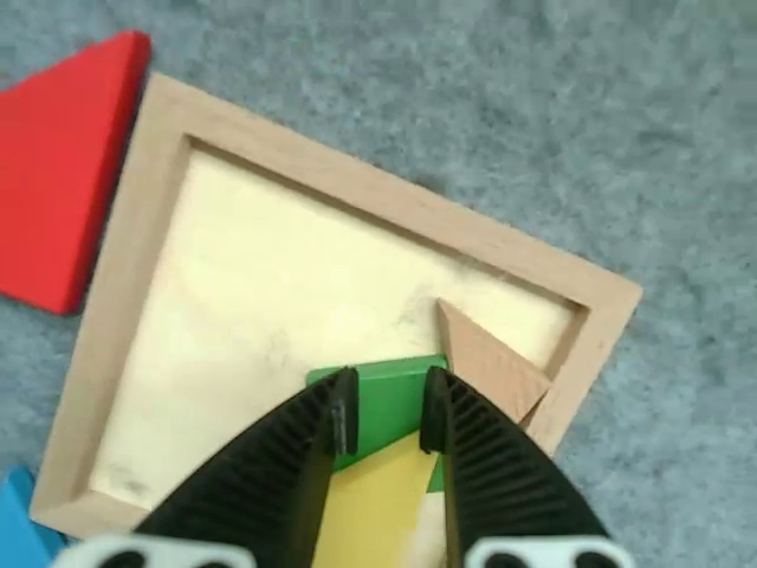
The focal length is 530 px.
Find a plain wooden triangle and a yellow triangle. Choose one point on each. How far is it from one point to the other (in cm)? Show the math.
Plain wooden triangle: at (500, 373), depth ~ 13.2 cm
Yellow triangle: at (374, 497), depth ~ 13.0 cm
Difference across the image ~ 4.3 cm
Depth difference = 13.2 - 13.0 = 0.2 cm
Total distance = sqrt(difference across the image**2 + depth difference**2) = sqrt(4.3**2 + 0.2**2) = 4.3 cm
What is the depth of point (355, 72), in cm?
12.3
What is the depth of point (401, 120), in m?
0.126
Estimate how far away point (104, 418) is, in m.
0.142
